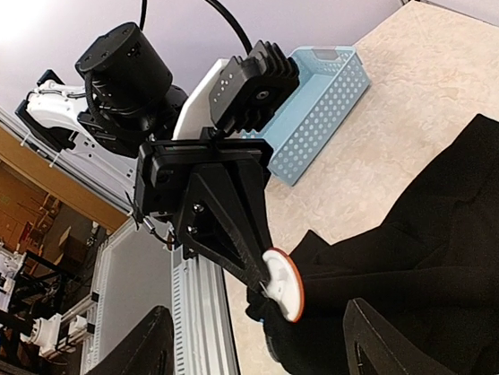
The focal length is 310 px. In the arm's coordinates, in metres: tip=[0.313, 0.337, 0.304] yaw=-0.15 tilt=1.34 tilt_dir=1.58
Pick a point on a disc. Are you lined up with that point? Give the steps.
Disc: pixel (284, 289)
Where the gripper would land, going straight down: (408, 372)
Offset right in the image ≈ -0.014 m
Offset up in the image ≈ 0.031 m
Image right, in the arm's axes = (cos(yaw), sin(yaw)) = (cos(-0.15), sin(-0.15)) = (0.989, -0.149)
Image up, in the arm's axes = (-sin(yaw), cos(yaw)) = (0.149, 0.989)
Move = offset right * image right + offset up * image up = -0.014 * (0.989, -0.149) + 0.031 * (0.149, 0.989) = (-0.009, 0.033) m
Target = tip + move = (0.313, 0.337) + (-0.009, 0.033) = (0.304, 0.370) m
Distance to move = sqrt((-0.009)^2 + 0.033^2) = 0.034 m
Lined up (within 0.02 m)? 0.034 >= 0.02, so no
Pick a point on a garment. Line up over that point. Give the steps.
Garment: pixel (463, 257)
Where the gripper would land, going straight down: (408, 372)
Offset right in the image ≈ 0.098 m
Offset up in the image ≈ 0.096 m
Image right, in the arm's axes = (cos(yaw), sin(yaw)) = (cos(-0.15), sin(-0.15)) = (0.989, -0.149)
Image up, in the arm's axes = (-sin(yaw), cos(yaw)) = (0.149, 0.989)
Move = offset right * image right + offset up * image up = 0.098 * (0.989, -0.149) + 0.096 * (0.149, 0.989) = (0.111, 0.080) m
Target = tip + move = (0.313, 0.337) + (0.111, 0.080) = (0.424, 0.417) m
Distance to move = sqrt(0.111^2 + 0.080^2) = 0.137 m
Lined up before the move (within 0.02 m)? 0.137 >= 0.02, so no
